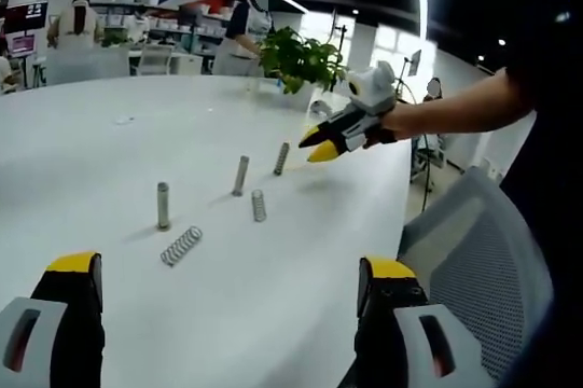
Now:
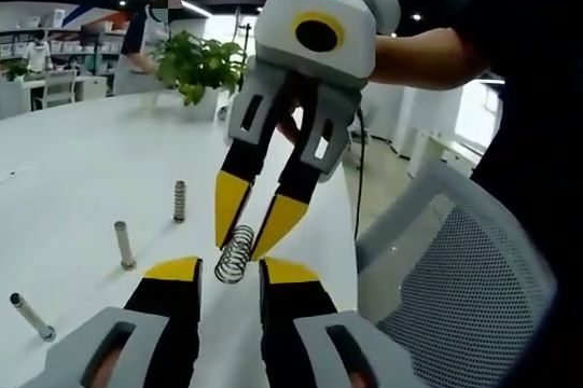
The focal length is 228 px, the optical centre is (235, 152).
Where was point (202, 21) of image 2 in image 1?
[298, 15]
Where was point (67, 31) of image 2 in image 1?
[163, 9]
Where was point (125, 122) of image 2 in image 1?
[229, 98]
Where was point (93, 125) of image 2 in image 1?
[200, 96]
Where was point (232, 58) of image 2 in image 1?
[329, 58]
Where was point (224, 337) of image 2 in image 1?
[299, 250]
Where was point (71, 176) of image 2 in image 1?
[188, 129]
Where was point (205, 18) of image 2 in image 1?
[301, 13]
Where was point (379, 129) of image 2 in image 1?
[455, 155]
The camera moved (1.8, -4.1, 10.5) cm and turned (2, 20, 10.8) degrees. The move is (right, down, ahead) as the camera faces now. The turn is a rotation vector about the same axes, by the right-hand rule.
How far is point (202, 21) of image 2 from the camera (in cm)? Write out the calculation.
Same point in image 1: (298, 15)
Lens distortion: too large to triangulate
Depth ≈ 500.8 cm
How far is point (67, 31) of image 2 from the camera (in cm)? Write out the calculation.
Same point in image 1: (163, 9)
Lens distortion: too large to triangulate
Depth ≈ 325.8 cm
